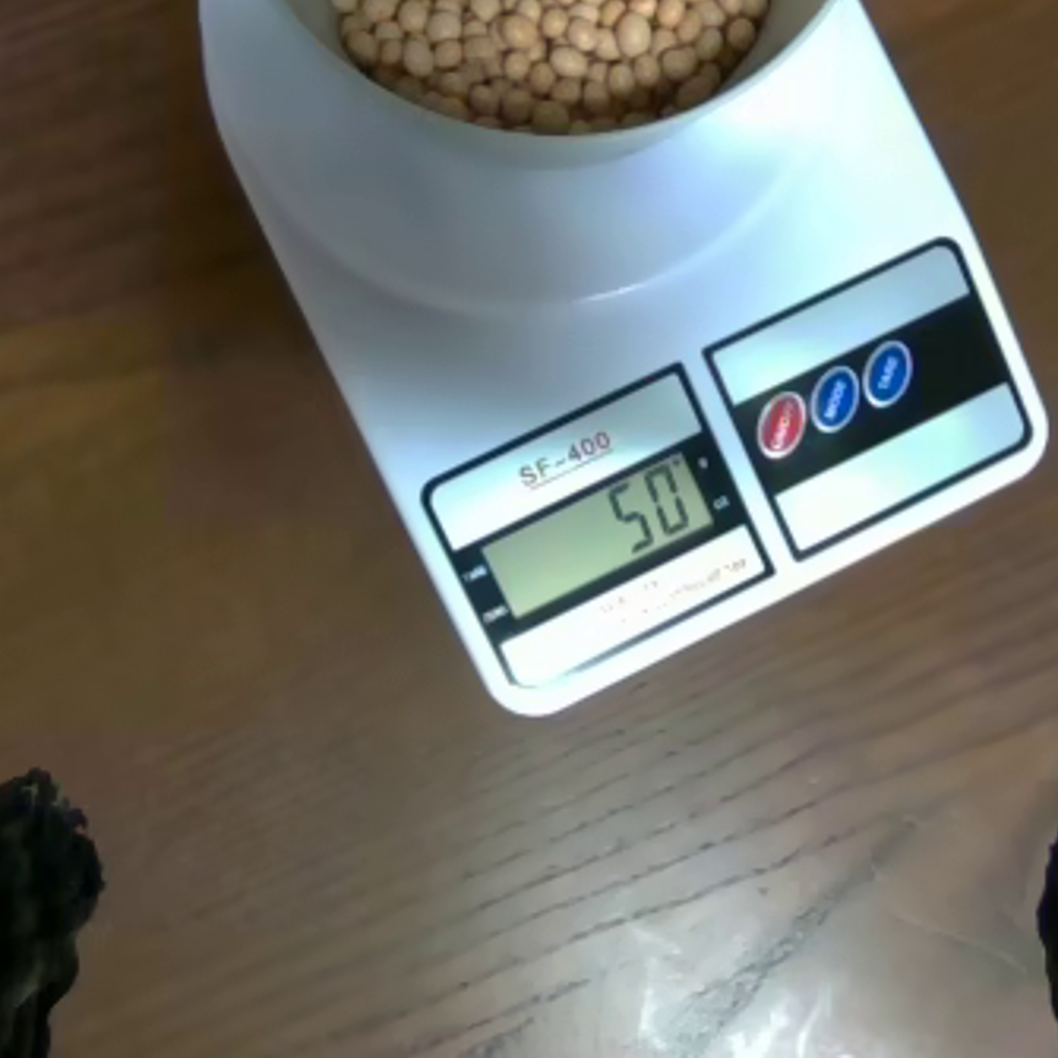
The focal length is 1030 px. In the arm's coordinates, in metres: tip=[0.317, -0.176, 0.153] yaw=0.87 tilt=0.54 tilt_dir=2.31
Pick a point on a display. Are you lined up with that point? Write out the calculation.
Display: pixel (636, 516)
Going straight down, the gripper lands at: (524, 685)
Error right in the picture ≈ 0.026 m
Error up in the picture ≈ 0.040 m
Picture right, in the arm's axes = (cos(yaw), sin(yaw)) = (cos(0.87), sin(0.87)) = (0.645, 0.764)
Picture up, in the arm's axes = (-sin(yaw), cos(yaw)) = (-0.764, 0.645)
Move = error right × picture right + error up × picture up = 0.026 × (0.645, 0.764) + 0.040 × (-0.764, 0.645) = (-0.014, 0.046) m
Goal = tip + move = (0.317, -0.176) + (-0.014, 0.046) = (0.303, -0.130) m
Length of the move = √((-0.014)² + 0.046²) = 0.048 m
Lined up (within 0.02 m)? 0.048 ≥ 0.02, so no
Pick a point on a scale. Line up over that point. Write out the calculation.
Scale: pixel (671, 345)
Going straight down, the gripper lands at: (524, 685)
Error right in the picture ≈ 0.034 m
Error up in the picture ≈ 0.079 m
Picture right, in the arm's axes = (cos(yaw), sin(yaw)) = (cos(0.87), sin(0.87)) = (0.645, 0.764)
Picture up, in the arm's axes = (-sin(yaw), cos(yaw)) = (-0.764, 0.645)
Move = error right × picture right + error up × picture up = 0.034 × (0.645, 0.764) + 0.079 × (-0.764, 0.645) = (-0.038, 0.077) m
Goal = tip + move = (0.317, -0.176) + (-0.038, 0.077) = (0.279, -0.099) m
Length of the move = √((-0.038)² + 0.077²) = 0.086 m
Already lined up (within 0.02 m)? 0.086 ≥ 0.02, so no
